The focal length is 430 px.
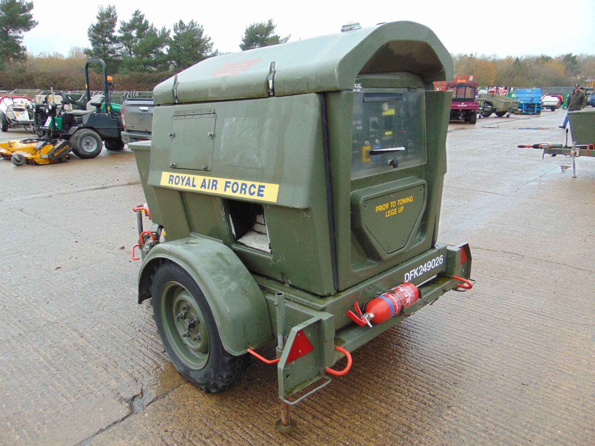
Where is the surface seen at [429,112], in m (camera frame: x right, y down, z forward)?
(0.87, -0.73, 2.84)

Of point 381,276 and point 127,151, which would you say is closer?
point 381,276

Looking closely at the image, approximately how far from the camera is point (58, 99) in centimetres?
1495

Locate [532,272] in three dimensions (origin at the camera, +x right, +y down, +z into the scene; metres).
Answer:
(2.39, 0.50, 4.40)

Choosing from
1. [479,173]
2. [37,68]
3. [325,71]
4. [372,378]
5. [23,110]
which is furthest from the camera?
[37,68]

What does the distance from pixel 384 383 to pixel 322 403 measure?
0.45 m

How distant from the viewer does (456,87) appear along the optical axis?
2152 centimetres

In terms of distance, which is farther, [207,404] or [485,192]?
[485,192]

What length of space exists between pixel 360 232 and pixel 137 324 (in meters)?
2.17

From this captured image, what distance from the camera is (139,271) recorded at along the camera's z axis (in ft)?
9.75

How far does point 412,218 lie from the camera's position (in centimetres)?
282

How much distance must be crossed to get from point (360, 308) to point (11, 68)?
41.5 meters

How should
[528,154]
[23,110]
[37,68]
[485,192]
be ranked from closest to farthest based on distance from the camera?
1. [485,192]
2. [528,154]
3. [23,110]
4. [37,68]

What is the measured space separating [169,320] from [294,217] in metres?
1.31

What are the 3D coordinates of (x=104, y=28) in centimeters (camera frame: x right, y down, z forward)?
(-1706, -1717, 3816)

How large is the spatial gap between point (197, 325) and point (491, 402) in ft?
6.02

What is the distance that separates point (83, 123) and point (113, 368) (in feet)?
33.3

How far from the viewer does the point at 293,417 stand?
2496 mm

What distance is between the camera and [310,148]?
2.09 m

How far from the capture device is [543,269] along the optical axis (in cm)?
445

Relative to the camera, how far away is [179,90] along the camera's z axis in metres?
2.83

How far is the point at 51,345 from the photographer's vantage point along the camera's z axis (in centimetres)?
327
